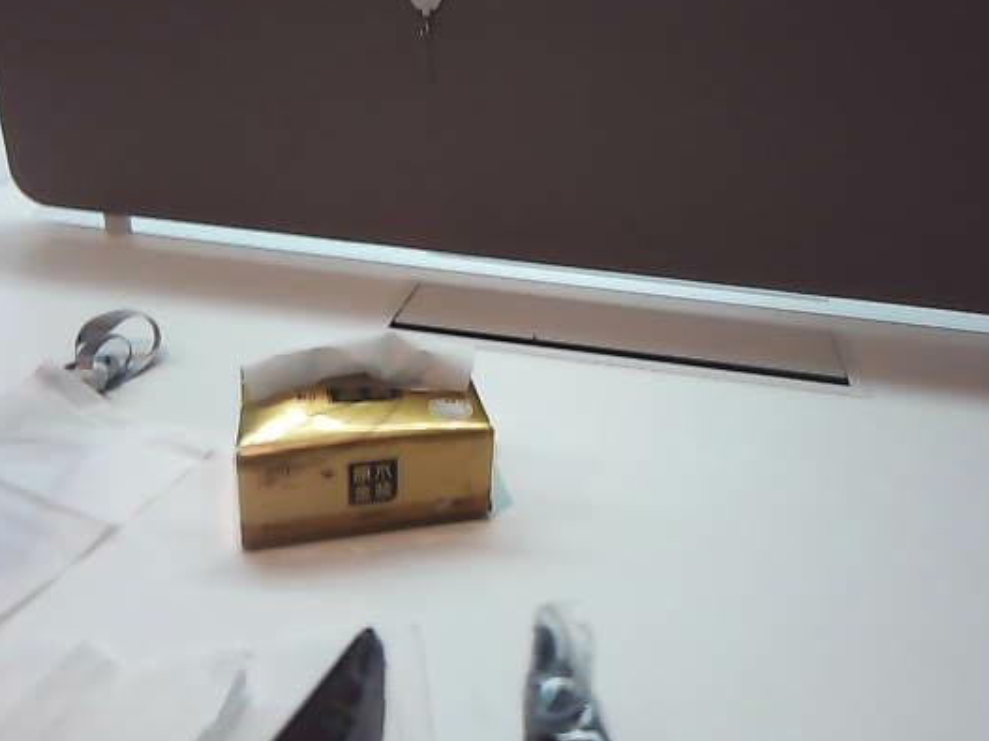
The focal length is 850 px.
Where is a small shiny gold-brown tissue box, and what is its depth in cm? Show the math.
Pixel: (363, 466)
Endpoints: (237, 467), (492, 436)
Apparent size = √((492 − 237)² + (467 − 436)²) = 257 px
Physical size ≈ 13.2 cm
Distance from the camera = focal length × physical size ÷ apparent size = 850 × 13.2 ÷ 257 = 43.7 cm
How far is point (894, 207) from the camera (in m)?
0.726
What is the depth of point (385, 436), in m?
0.449
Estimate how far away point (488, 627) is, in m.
0.412
